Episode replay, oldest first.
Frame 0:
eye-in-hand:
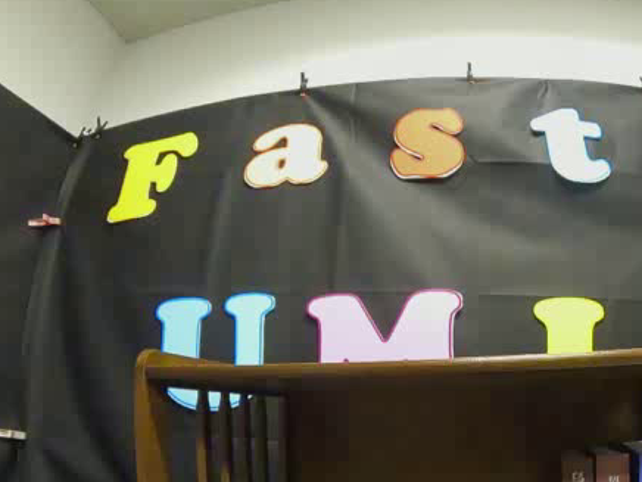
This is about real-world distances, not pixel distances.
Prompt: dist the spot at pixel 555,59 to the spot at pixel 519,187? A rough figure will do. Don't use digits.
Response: Thirty-three inches.

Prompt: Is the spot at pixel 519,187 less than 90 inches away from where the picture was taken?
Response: Yes.

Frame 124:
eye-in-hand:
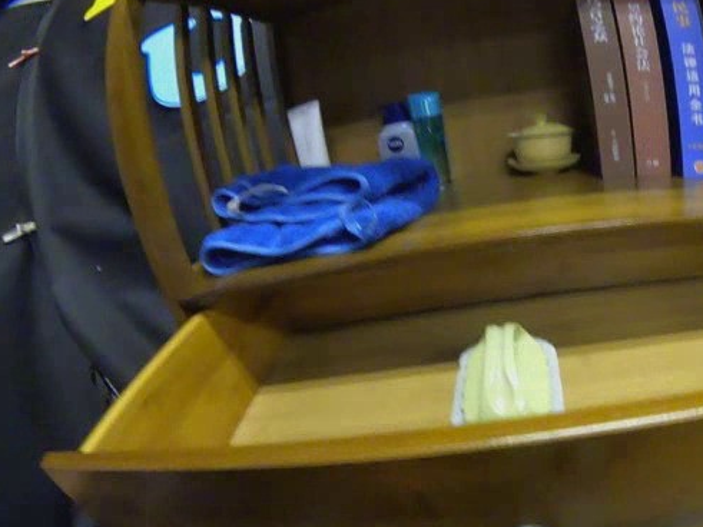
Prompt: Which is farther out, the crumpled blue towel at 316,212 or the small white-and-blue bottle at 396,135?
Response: The small white-and-blue bottle.

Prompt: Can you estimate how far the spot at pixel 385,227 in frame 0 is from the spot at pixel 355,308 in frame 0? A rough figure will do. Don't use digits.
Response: Ten inches.

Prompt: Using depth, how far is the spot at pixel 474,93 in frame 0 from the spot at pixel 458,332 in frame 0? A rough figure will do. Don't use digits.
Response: Thirty-seven inches.

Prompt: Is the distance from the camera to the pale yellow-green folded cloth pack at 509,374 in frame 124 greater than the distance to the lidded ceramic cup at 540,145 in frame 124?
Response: No.

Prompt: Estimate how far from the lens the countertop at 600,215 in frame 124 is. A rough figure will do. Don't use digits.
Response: Twelve inches.

